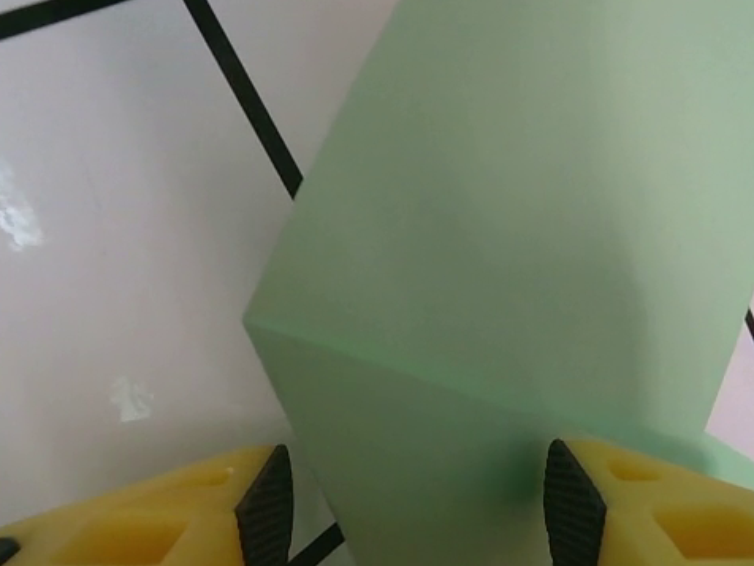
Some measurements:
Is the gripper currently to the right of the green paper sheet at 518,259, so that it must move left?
No.
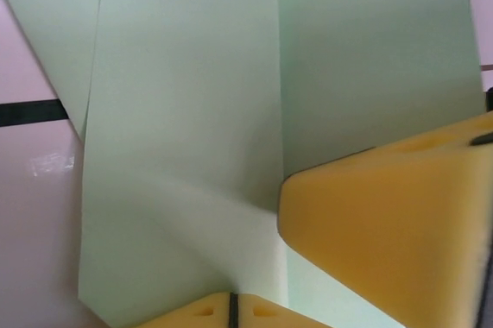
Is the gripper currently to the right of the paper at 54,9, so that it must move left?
Yes.
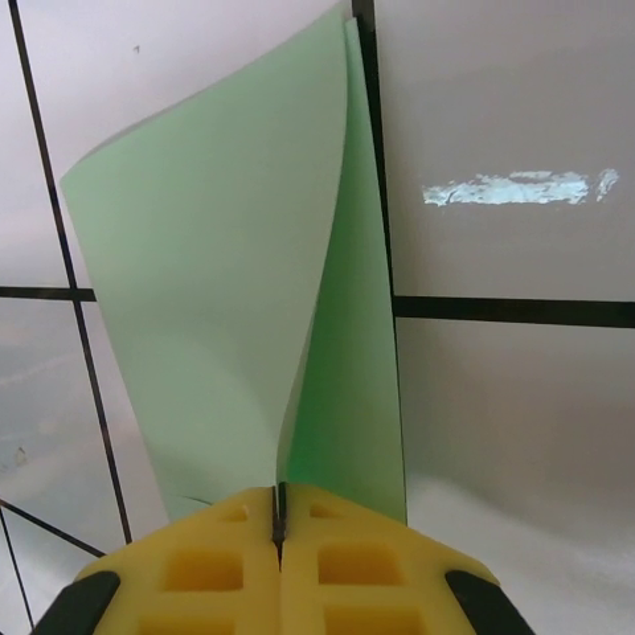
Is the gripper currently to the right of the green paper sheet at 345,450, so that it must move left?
No.
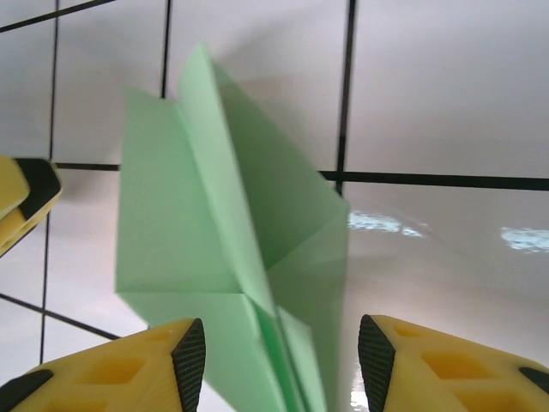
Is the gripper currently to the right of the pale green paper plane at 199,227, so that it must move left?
Yes.
